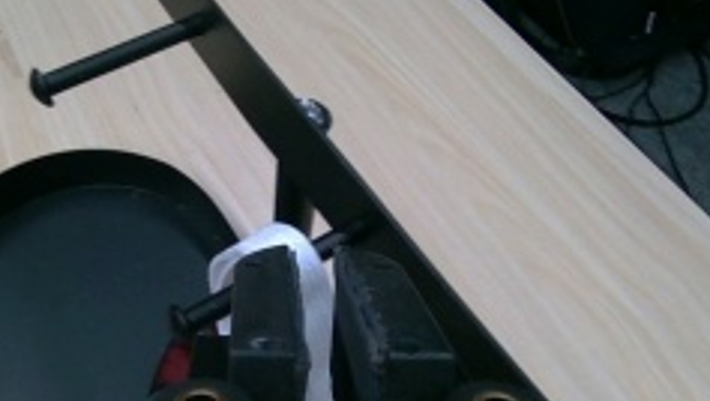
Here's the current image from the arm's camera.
Camera-to-rack peg at x=205, y=312 range?
Answer:
The depth is 0.095 m.
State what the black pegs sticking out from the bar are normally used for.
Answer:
They are normally used for hanging things on.
Depth to pixel x=181, y=393, please.
Answer:
It's 0.066 m away.
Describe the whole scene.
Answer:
A gripper with two dark jaws is at a white loop next to a black rack with pegs, above a light wood-grain tabletop. A dark, rounded, shallow tray or base is on the left. Dark cables and a grey floor are visible beyond the table edge at the top right.
Estimate the distance between the camera and pixel x=366, y=73.
Answer:
About 0.426 m from the camera.
How far from the camera would you say pixel x=352, y=252 is?
Answer:
Somewhere near 0.100 m.
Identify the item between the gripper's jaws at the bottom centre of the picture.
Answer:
It is a white loop or strip of soft-looking material.
